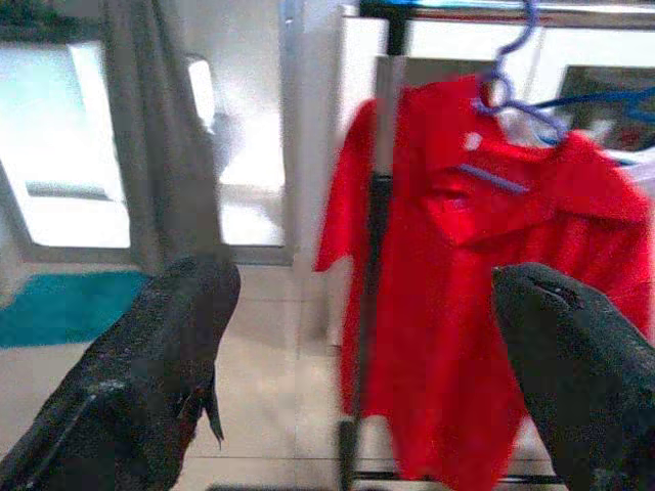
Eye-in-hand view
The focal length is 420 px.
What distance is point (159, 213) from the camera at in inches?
45.7 inches from the camera.
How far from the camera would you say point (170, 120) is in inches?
The camera is 39.9 inches from point (170, 120).
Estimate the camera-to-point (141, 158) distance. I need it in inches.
Maybe 42.2 inches.
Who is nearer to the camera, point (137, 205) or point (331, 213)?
Pretty sure it's point (331, 213).
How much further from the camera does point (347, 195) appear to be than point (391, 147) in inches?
Around 4.8 inches deeper.
